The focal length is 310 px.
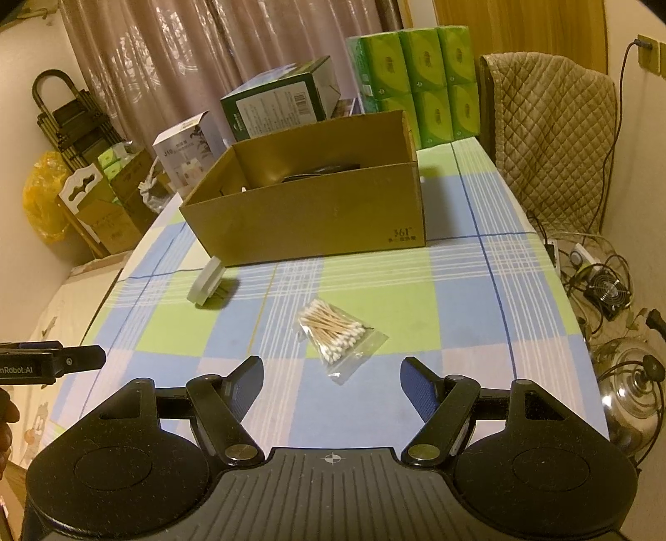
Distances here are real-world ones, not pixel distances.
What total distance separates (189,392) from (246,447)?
33mm

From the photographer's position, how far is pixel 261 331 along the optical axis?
38.1cm

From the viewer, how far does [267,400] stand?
1.024ft

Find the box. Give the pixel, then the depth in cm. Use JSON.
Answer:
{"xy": [316, 217], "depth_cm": 38.7}

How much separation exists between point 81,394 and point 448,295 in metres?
0.58

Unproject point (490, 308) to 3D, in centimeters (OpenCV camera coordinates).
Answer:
(17.7, 2.2, 31.6)

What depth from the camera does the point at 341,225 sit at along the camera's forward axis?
39.5 centimetres

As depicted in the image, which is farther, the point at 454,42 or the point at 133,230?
the point at 133,230

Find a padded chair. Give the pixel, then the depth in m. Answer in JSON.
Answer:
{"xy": [554, 137], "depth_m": 0.570}

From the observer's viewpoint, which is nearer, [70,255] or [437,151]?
[437,151]

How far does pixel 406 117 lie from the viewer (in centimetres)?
41.9

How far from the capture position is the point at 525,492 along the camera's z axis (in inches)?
1.57

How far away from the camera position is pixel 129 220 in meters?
1.13

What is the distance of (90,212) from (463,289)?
1424 mm

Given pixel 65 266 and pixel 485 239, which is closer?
pixel 485 239

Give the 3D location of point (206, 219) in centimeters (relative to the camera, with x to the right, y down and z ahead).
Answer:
(-18.0, -9.9, 41.4)

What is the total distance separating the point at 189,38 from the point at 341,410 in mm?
1803

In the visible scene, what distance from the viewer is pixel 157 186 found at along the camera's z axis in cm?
117.2

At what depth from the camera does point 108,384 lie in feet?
1.24
